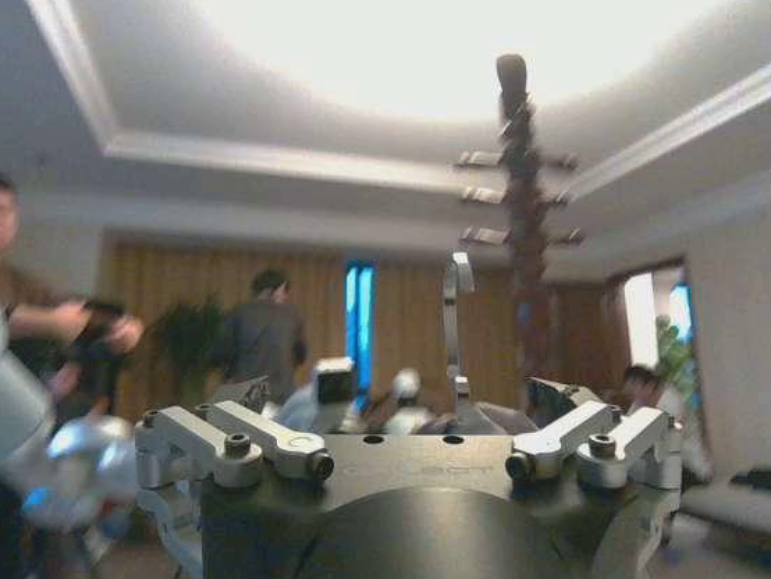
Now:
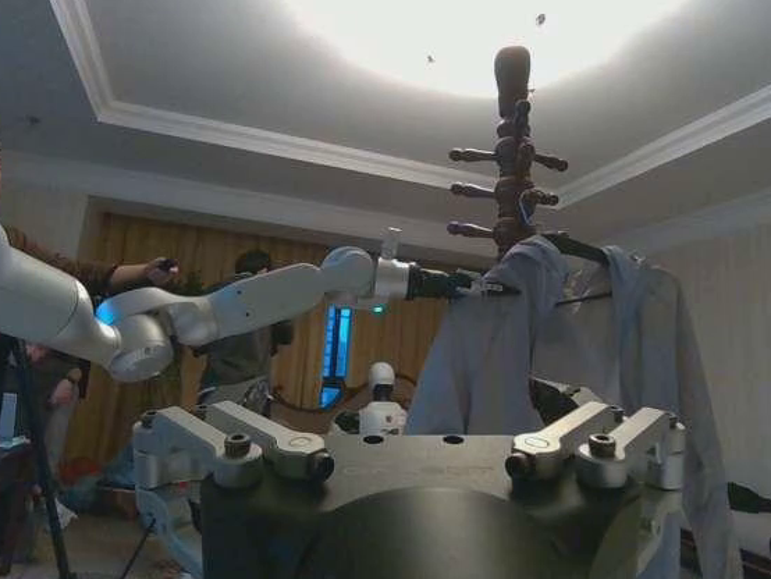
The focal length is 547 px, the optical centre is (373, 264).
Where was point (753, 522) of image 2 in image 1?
out of view
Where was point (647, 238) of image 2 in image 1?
[664, 224]
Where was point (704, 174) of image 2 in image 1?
[718, 156]
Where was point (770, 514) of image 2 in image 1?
out of view
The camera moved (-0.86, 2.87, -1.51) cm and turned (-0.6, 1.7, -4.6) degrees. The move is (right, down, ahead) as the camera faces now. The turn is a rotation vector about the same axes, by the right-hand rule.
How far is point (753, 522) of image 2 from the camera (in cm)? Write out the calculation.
Same point in image 1: out of view, so can't triangulate
Depth by eye ≈ 309.2 cm
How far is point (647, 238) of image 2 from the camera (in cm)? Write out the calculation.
Same point in image 1: (664, 224)
Lens distortion: small
With the camera's turn undone = (664, 224) rotated by (0.6, -1.7, 4.6) degrees = (646, 241)
Parallax in y = 241 − 238 = 3 px, too small to triangulate
Depth by eye ≈ 484.3 cm
